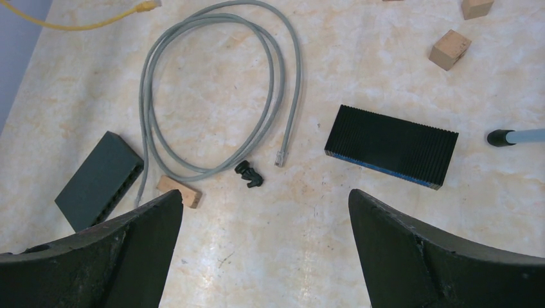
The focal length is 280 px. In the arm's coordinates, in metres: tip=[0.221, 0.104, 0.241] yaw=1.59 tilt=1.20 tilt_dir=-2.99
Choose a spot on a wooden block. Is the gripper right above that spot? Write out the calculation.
Wooden block: at (449, 49)
Spot straight below the gripper: (325, 223)
Error right in the image ≈ 0.167 m
Error up in the image ≈ 0.201 m
Image right, in the arm's axes = (cos(yaw), sin(yaw)) = (cos(1.59), sin(1.59)) = (-0.019, 1.000)
Image up, in the arm's axes = (-sin(yaw), cos(yaw)) = (-1.000, -0.019)
Move = error right × image right + error up × image up = 0.167 × (-0.019, 1.000) + 0.201 × (-1.000, -0.019) = (-0.204, 0.163) m
Target = tip + move = (0.221, 0.104) + (-0.204, 0.163) = (0.017, 0.267) m
Distance to move = √((-0.204)² + 0.163²) = 0.261 m
Lined up (within 0.02 m)? 0.261 ≥ 0.02, so no
